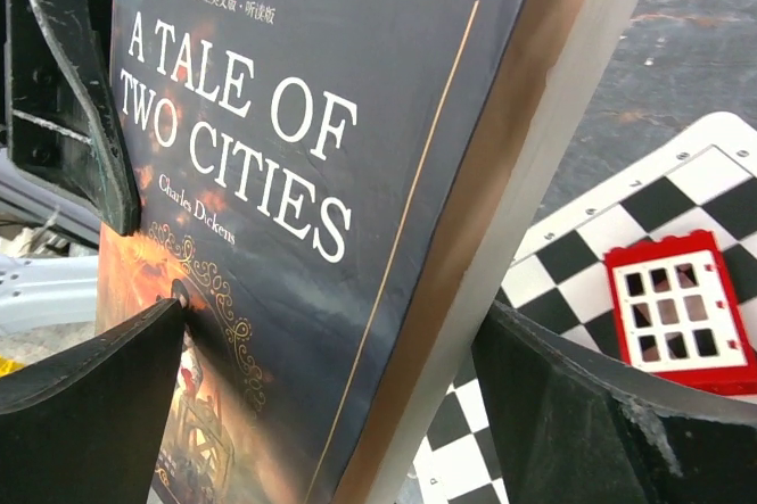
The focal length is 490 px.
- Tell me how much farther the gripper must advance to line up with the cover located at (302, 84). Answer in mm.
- roughly 10 millimeters
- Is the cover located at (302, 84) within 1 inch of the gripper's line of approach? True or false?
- false
